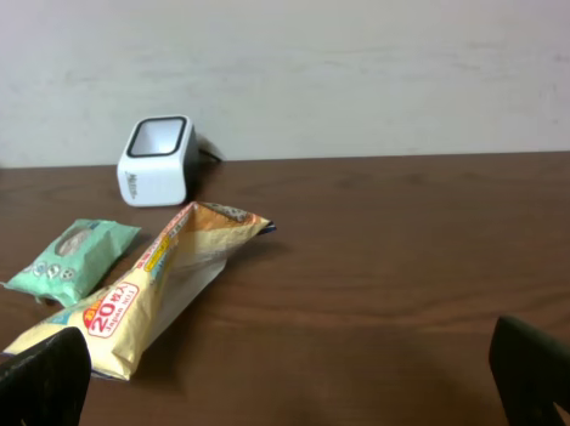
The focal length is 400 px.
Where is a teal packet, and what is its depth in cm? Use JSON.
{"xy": [62, 274], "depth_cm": 35.7}
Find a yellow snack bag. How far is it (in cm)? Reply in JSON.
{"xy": [128, 313], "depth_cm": 24.8}
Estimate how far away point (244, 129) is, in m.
0.609
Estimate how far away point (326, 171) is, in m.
0.567
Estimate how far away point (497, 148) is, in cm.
58.0
